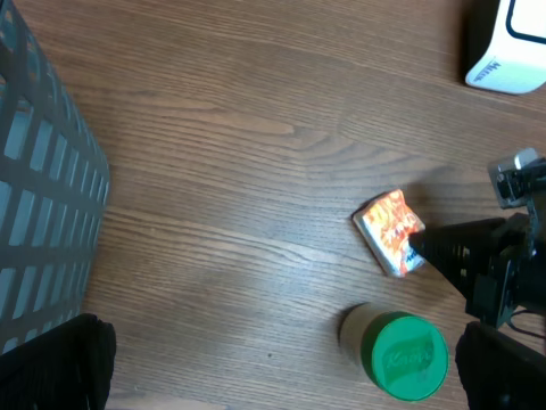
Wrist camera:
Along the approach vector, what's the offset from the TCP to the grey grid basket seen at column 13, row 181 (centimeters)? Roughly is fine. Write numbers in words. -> Seven centimetres.
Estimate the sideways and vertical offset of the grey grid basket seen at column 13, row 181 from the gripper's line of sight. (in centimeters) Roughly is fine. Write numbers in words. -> Eleven centimetres left / one centimetre up.
